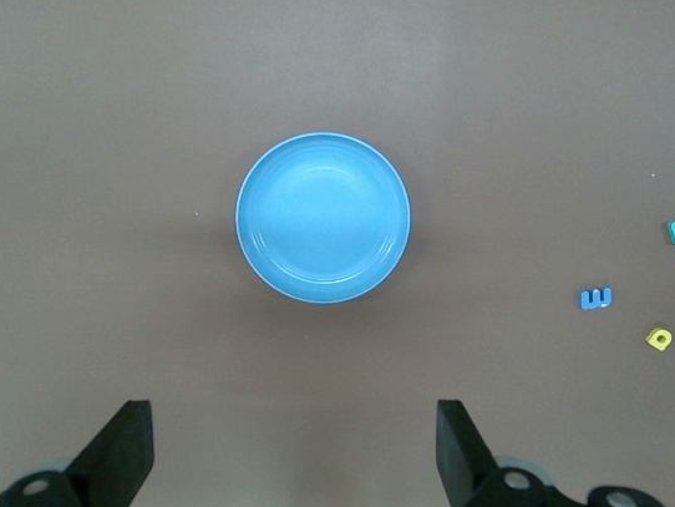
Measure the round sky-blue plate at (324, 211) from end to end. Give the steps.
True span ≈ 19.8 cm
Edge pixels: (237, 217), (410, 217)
Apparent span = 410 - 237 = 173 px
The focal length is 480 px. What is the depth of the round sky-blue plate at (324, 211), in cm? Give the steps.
Distance from the camera = focal length * true span / apparent span = 480 * 19.8 / 173 = 54.9 cm
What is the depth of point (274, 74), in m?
0.543
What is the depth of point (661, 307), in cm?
59.5
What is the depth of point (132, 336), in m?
0.603
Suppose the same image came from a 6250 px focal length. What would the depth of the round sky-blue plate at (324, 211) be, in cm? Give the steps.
Distance from the camera = focal length * true span / apparent span = 6250 * 19.8 / 173 = 715.3 cm
